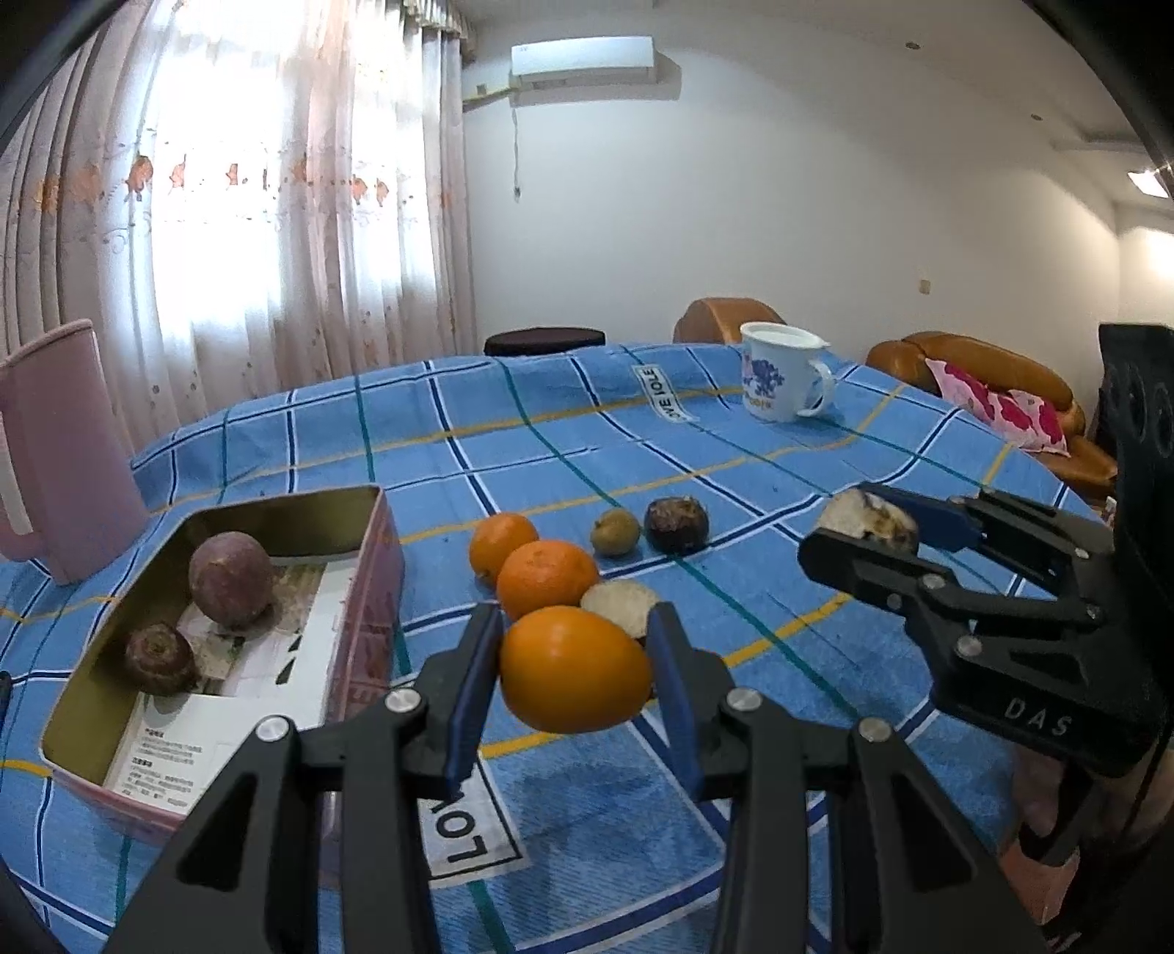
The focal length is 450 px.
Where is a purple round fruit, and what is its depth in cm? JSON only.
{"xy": [230, 571], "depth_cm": 17.3}
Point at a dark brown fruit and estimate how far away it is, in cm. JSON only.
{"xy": [674, 525], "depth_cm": 25.0}
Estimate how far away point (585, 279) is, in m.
2.367
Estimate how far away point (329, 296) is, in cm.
126.1
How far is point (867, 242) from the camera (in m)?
1.975
